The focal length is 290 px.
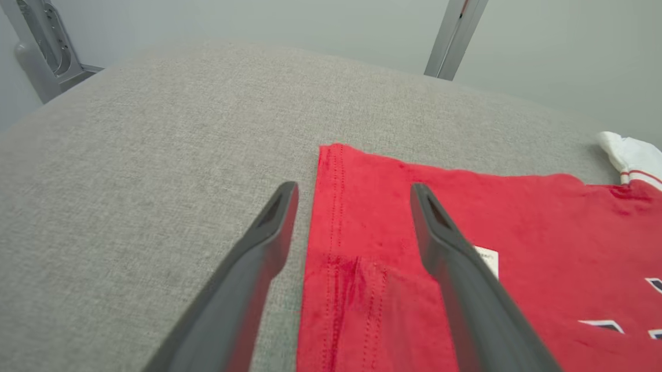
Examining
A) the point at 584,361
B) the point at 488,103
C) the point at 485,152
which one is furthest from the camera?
the point at 488,103

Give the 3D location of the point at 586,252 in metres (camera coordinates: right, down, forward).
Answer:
(0.170, 0.045, 0.174)

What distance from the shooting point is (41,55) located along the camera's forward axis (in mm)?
540

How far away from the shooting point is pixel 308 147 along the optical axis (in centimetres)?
22.1

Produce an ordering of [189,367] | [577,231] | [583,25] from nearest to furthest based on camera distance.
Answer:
[189,367] < [577,231] < [583,25]

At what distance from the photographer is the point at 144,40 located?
0.74 meters

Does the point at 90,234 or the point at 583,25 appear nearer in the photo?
the point at 90,234

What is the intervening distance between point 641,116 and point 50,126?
106.1cm

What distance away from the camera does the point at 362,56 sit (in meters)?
0.66

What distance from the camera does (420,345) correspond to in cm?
13.0

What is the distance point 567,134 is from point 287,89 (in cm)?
30.6

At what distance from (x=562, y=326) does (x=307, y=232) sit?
14.8 centimetres

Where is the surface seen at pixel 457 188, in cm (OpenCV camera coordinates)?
(9.3, 0.2, 20.3)

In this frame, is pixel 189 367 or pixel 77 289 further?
pixel 77 289

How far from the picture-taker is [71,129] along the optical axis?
0.22 m

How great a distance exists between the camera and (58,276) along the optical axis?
5.55 inches

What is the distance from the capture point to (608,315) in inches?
5.92

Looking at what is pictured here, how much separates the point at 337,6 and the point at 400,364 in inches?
26.14

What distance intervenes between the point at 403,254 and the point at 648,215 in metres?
0.21

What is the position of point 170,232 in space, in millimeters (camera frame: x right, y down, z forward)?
(-91, 26, 163)

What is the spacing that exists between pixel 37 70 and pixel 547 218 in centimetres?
84.5

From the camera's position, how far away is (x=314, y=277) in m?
0.15

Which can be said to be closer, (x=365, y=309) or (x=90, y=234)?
(x=365, y=309)
